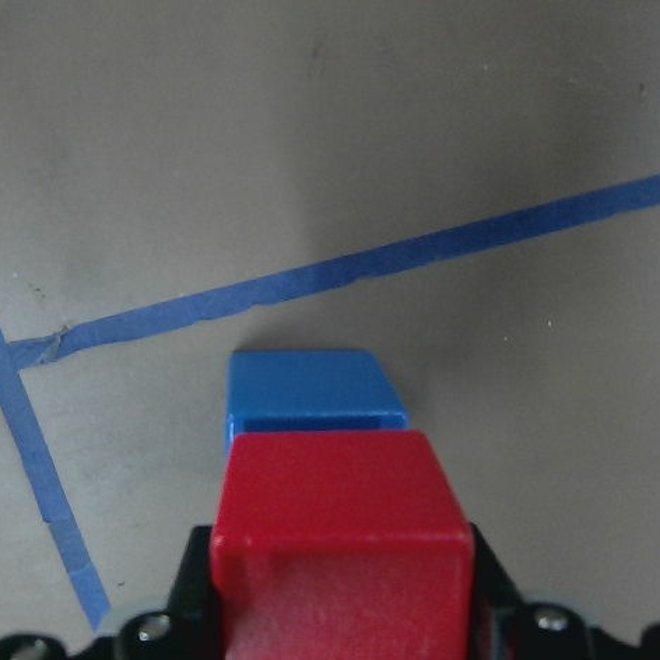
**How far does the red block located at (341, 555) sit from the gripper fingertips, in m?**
0.039 meters

